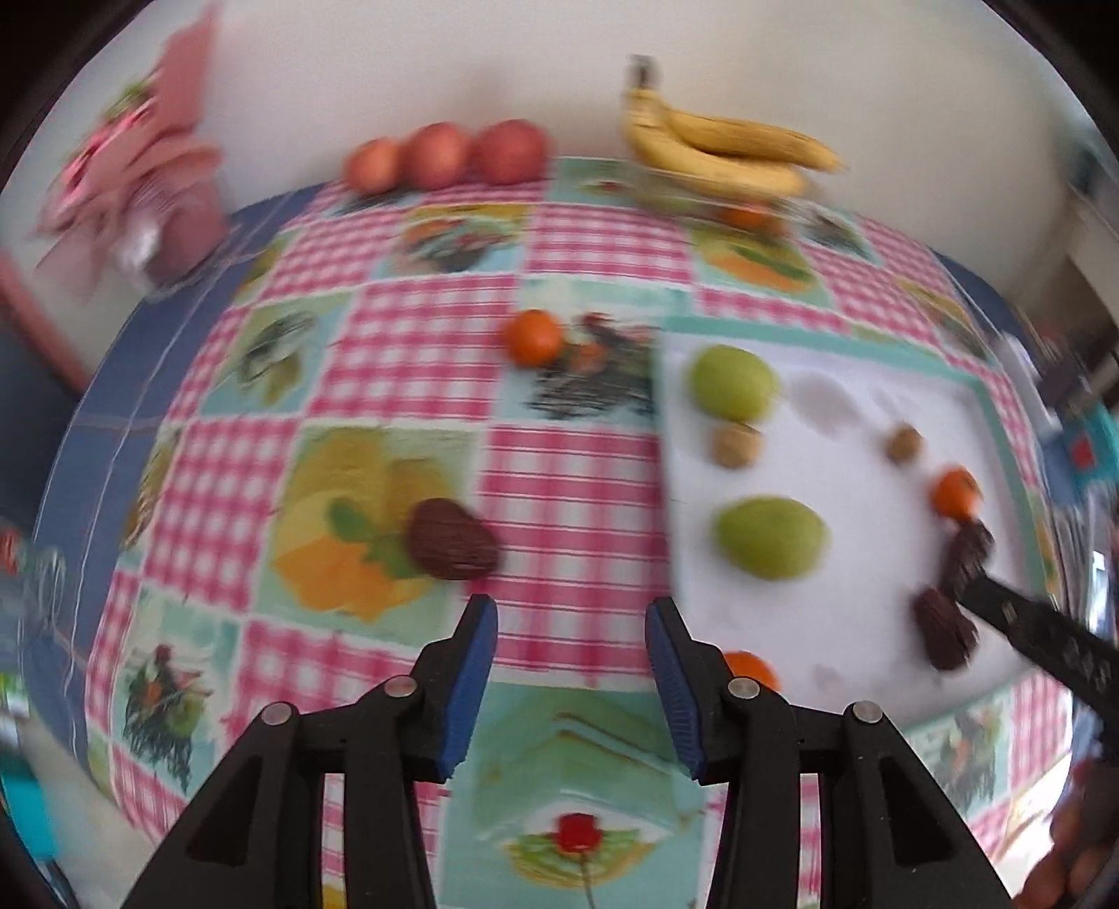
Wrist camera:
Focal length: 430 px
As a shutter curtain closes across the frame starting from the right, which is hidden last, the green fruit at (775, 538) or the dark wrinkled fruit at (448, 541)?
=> the dark wrinkled fruit
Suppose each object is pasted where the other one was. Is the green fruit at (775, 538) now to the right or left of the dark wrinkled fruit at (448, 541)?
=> left
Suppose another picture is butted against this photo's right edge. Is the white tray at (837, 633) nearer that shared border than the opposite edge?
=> yes
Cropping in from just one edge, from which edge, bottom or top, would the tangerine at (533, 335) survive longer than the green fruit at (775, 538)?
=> bottom
